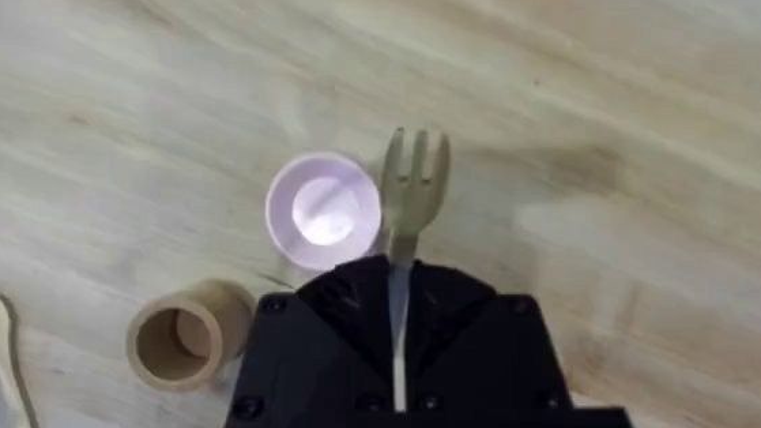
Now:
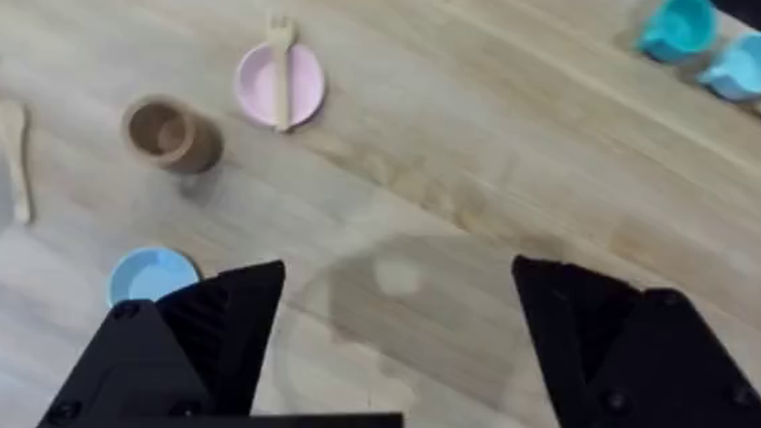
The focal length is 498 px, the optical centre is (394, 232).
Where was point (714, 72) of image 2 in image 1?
out of view
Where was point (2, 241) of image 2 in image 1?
out of view
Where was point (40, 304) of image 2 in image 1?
out of view
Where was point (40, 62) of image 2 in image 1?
[15, 242]
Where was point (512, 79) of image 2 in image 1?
[625, 185]
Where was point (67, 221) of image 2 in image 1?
out of view
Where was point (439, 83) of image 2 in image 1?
[527, 204]
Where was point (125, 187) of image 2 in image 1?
[144, 388]
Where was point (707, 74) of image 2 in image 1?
out of view
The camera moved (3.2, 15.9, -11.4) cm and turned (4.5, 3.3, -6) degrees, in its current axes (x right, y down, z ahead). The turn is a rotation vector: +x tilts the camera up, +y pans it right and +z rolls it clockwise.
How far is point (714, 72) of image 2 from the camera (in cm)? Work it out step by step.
Same point in image 1: out of view, so can't triangulate
Depth by eye ~ 45.9 cm
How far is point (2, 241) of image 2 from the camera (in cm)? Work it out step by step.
Same point in image 1: out of view, so can't triangulate
Depth by eye ~ 43.9 cm
